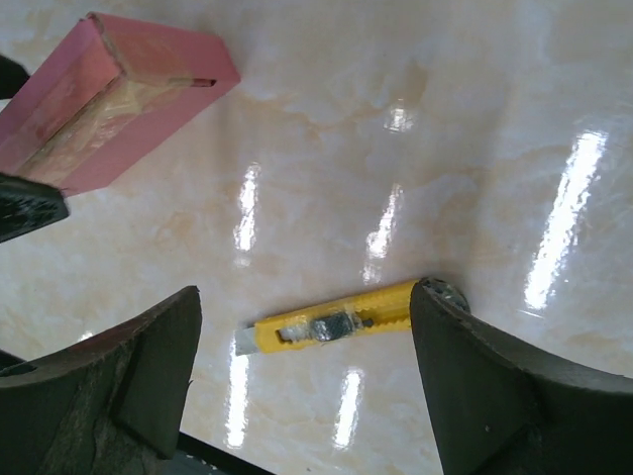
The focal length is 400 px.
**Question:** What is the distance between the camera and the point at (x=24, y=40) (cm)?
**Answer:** 25.2

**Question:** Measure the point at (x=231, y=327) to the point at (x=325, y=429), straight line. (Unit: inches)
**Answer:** 3.6

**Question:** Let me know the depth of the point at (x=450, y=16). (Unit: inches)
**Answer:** 6.6

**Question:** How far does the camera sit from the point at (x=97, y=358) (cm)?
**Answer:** 8.3

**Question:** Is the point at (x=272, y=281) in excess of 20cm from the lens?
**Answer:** Yep.

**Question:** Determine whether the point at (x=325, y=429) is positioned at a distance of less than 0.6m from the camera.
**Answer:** Yep.

